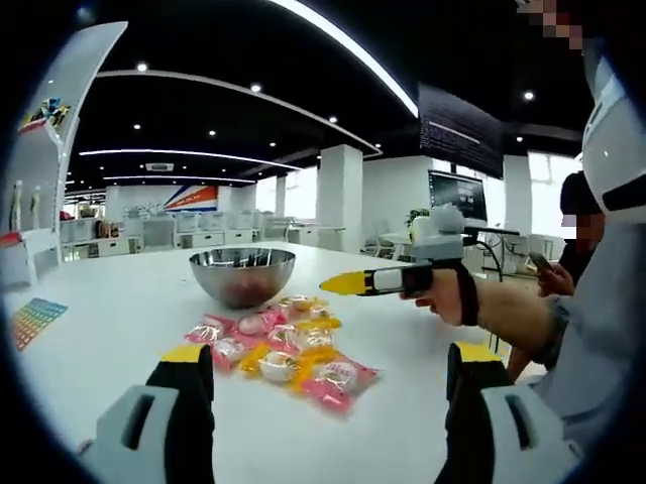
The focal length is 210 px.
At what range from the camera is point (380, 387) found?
174 millimetres

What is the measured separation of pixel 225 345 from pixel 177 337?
96mm

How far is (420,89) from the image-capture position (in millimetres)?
667

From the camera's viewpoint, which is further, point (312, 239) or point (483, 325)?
point (312, 239)

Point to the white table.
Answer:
(121,303)

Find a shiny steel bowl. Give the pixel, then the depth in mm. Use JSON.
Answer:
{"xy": [242, 274], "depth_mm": 281}

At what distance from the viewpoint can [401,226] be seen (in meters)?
4.858

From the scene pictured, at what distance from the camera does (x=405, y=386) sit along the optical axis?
17.2 cm

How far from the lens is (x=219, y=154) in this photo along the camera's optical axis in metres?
4.445

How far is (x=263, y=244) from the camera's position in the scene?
3.814ft

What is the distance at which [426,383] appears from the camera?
0.561 feet

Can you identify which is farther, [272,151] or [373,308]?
[272,151]

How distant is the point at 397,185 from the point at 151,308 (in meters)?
5.269

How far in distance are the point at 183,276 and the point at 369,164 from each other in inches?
218.28

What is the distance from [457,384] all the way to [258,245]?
115.4cm

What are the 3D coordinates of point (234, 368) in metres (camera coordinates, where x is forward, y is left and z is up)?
(0.186, 0.104, -0.133)

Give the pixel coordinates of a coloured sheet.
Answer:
(32, 321)

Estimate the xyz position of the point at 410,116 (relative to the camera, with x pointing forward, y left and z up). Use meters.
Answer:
(3.136, -1.442, 2.342)

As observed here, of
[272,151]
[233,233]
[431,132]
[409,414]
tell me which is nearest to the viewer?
[409,414]

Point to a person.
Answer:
[580, 232]

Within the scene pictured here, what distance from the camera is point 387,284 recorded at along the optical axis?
0.229 metres
